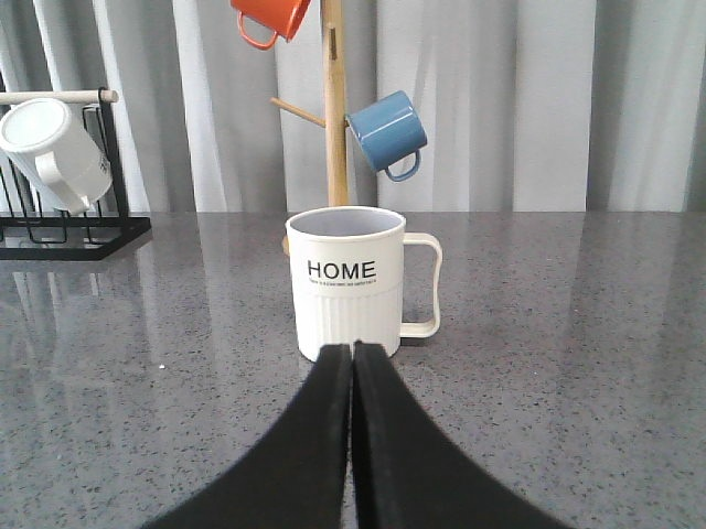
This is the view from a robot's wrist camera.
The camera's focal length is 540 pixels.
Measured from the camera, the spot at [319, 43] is 27 inches away.
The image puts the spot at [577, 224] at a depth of 26 inches.
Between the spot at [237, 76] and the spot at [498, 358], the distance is 22 inches.
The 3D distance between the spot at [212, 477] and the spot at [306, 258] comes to 5 inches.
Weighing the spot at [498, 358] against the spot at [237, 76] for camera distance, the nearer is the spot at [498, 358].
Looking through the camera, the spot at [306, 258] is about 14 inches away.
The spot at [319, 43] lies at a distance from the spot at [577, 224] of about 16 inches.
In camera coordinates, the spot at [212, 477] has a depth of 11 inches.
